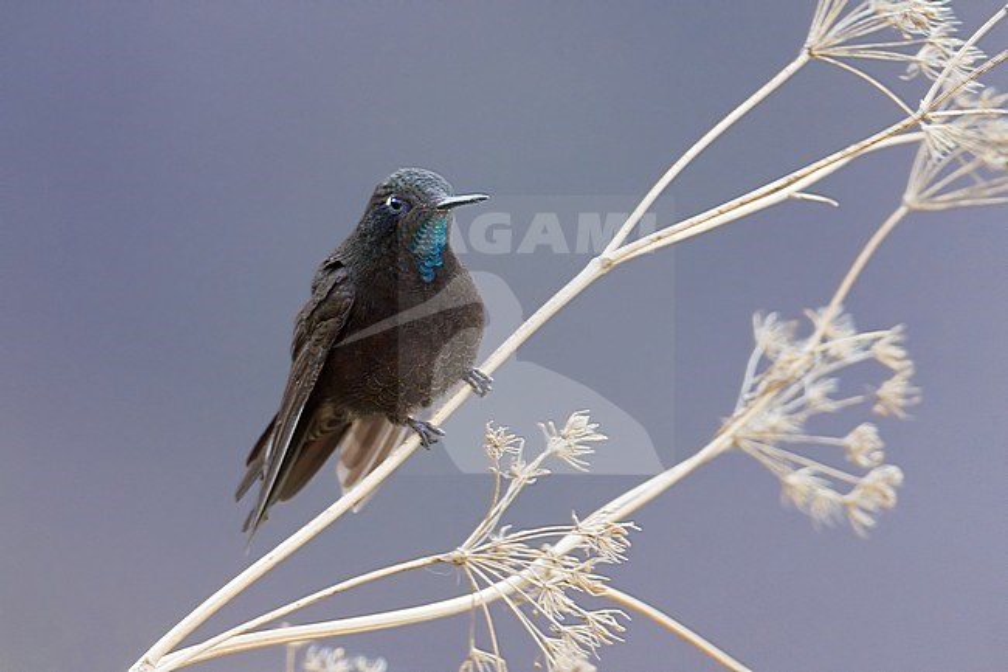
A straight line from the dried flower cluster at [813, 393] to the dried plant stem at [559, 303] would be six centimetres long.
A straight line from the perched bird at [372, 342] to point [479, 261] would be four centimetres long.
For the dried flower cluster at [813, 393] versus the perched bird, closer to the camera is the dried flower cluster.
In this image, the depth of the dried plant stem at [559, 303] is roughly forty-two centimetres.
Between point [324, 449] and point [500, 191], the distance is nine centimetres.
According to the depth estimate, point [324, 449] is fifty centimetres from the camera.
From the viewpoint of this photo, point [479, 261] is forty-seven centimetres away.
